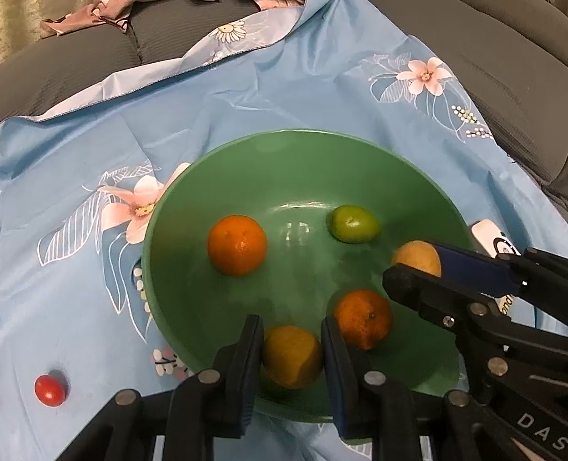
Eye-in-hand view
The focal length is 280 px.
[request] Could you estimate how far point column 341, row 141 is from the camera? (Unit: meters)
[reply] 0.218
[request] Which is the more faraway one, point column 411, row 165 or point column 149, row 324?
[reply] point column 411, row 165
[request] Is point column 193, row 121 further back in the scene than point column 163, row 235? Reply YES or NO.
[reply] YES
